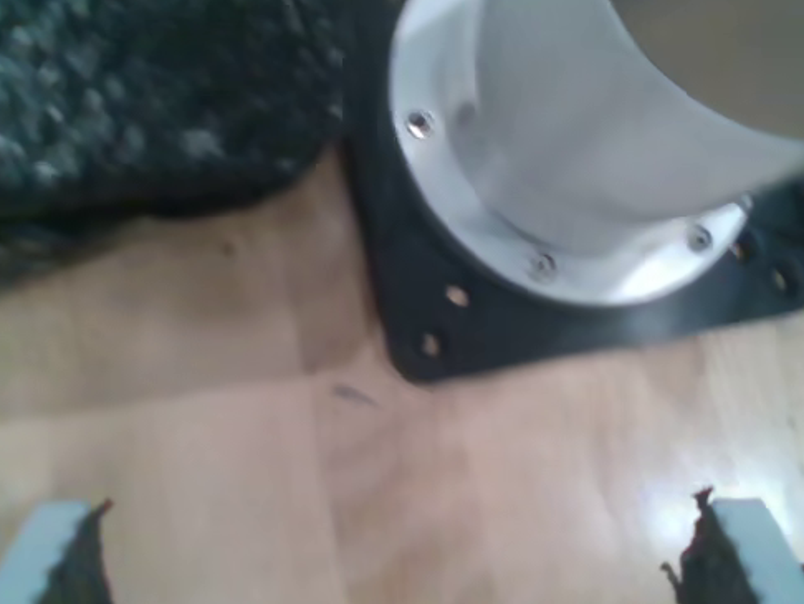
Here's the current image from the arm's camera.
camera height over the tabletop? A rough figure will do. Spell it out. two hundred eighty-five millimetres
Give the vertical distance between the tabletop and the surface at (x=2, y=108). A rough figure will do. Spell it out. ninety-four millimetres
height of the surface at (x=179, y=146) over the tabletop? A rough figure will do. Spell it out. ninety-five millimetres
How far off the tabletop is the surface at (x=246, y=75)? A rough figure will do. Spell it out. ninety-three millimetres
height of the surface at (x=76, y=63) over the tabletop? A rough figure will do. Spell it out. ninety-five millimetres
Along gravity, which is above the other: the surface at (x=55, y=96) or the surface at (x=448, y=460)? the surface at (x=55, y=96)
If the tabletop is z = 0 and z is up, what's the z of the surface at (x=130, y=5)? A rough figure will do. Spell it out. ninety-five millimetres
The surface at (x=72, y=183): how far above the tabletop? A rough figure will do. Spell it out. ninety-three millimetres
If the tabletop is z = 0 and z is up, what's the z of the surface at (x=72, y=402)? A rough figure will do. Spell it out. zero millimetres
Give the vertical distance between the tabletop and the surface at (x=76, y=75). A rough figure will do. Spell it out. ninety-five millimetres
